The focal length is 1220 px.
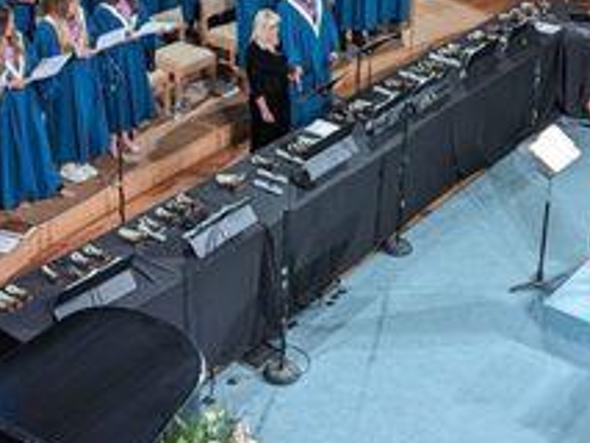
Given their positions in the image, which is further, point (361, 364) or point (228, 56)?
point (228, 56)

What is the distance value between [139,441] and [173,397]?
0.31 meters

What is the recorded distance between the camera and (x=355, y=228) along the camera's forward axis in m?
8.45

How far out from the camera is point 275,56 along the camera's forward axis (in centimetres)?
883

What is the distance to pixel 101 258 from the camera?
7.00 metres

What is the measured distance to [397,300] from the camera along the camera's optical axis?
27.6 ft

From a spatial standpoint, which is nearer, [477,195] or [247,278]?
[247,278]

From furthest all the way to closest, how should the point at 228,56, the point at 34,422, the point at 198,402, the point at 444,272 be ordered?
the point at 228,56 > the point at 444,272 > the point at 198,402 > the point at 34,422

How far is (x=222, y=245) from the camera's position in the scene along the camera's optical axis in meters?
7.10

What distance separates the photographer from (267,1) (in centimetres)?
1051

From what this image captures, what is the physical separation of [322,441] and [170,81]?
13.5ft

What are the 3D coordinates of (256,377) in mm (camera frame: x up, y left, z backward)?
(-949, 237, -7572)

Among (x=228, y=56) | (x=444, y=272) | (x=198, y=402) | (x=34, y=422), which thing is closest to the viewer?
(x=34, y=422)

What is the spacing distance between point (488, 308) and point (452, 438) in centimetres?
142

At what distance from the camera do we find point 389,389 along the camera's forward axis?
296 inches

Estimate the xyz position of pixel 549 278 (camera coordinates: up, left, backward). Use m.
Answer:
(-0.40, -1.80, -8.70)

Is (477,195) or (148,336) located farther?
(477,195)

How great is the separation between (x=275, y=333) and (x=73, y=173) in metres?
2.29

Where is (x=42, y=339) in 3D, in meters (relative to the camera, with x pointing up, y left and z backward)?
(-0.53, 1.15, -5.66)

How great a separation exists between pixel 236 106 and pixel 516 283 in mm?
3127

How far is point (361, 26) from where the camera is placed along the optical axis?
38.9 feet

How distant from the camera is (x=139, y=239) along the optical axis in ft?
23.5

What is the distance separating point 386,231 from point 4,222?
2.71 meters
